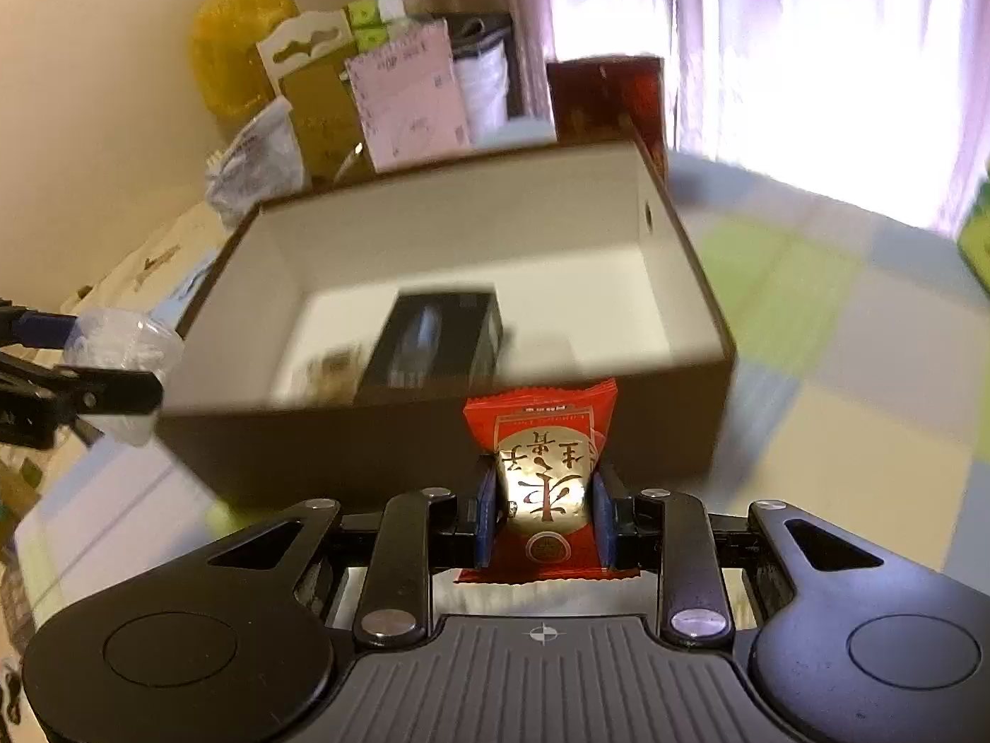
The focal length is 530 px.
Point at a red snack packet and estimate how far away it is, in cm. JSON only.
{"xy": [545, 436], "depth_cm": 12.3}
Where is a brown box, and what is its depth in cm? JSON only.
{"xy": [577, 238], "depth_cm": 45.9}
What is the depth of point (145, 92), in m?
1.107
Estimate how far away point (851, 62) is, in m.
1.005
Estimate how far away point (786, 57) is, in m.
1.111
